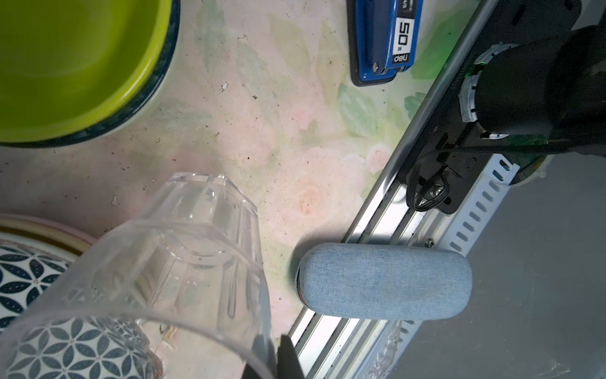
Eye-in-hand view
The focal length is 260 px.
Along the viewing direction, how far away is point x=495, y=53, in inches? Maybe 9.1 inches.
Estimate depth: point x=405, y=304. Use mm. It's roughly 232 millimetres from the lens.
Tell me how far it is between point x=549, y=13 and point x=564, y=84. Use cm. That's roughly 11.8 centimetres.
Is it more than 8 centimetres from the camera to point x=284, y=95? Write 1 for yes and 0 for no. 1
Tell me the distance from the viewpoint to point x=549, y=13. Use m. 0.251 metres or so.
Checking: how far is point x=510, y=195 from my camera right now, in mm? 296 millimetres, roughly.
